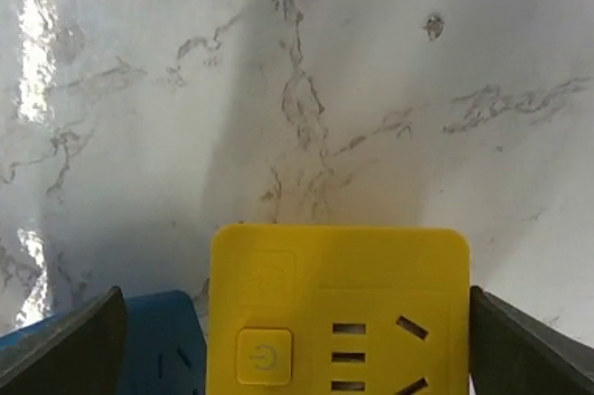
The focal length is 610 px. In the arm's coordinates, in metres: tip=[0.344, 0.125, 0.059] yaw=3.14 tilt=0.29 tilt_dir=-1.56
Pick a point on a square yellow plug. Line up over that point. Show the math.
Square yellow plug: at (339, 349)
Going straight down, the gripper lands at: (292, 307)
Gap right in the picture ≈ 0.011 m
Gap up in the picture ≈ 0.001 m
Picture right, in the arm's axes = (cos(yaw), sin(yaw)) = (cos(3.14), sin(3.14)) = (-1.000, 0.002)
Picture up, in the arm's axes = (-sin(yaw), cos(yaw)) = (-0.002, -1.000)
Move = gap right × picture right + gap up × picture up = 0.011 × (-1.000, 0.002) + 0.001 × (-0.002, -1.000) = (-0.011, -0.001) m
Target = tip + move = (0.344, 0.125) + (-0.011, -0.001) = (0.333, 0.124) m
Length of the move = √((-0.011)² + (-0.001)²) = 0.011 m
Lined up to begin with (within 0.02 m)? 0.011 < 0.02, so yes
